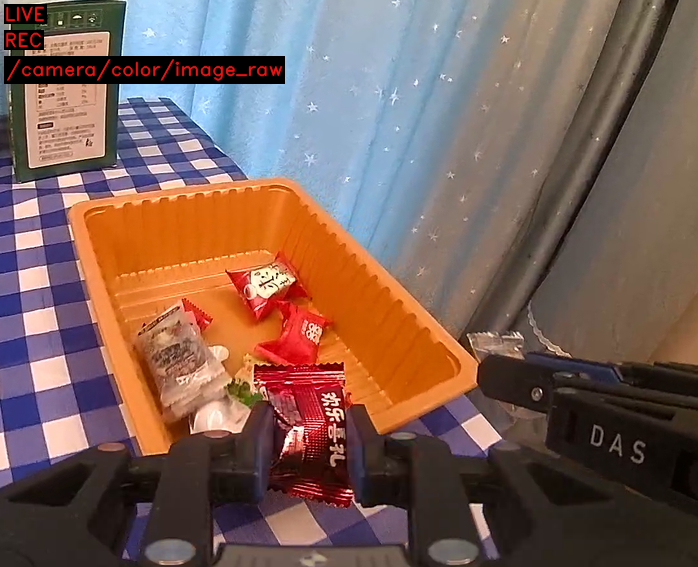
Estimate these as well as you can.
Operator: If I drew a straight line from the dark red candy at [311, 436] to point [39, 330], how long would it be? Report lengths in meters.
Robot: 0.273m
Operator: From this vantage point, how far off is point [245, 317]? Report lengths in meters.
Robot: 0.383m
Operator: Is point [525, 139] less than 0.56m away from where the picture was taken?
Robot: no
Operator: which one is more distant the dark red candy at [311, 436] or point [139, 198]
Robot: point [139, 198]
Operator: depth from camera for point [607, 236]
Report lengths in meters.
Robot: 1.002m
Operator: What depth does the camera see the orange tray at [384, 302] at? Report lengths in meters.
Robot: 0.359m
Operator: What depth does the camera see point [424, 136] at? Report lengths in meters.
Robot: 1.048m
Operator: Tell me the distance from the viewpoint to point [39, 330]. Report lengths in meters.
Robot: 0.308m
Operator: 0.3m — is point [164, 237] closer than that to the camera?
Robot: no
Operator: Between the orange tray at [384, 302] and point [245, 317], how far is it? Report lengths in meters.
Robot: 0.112m
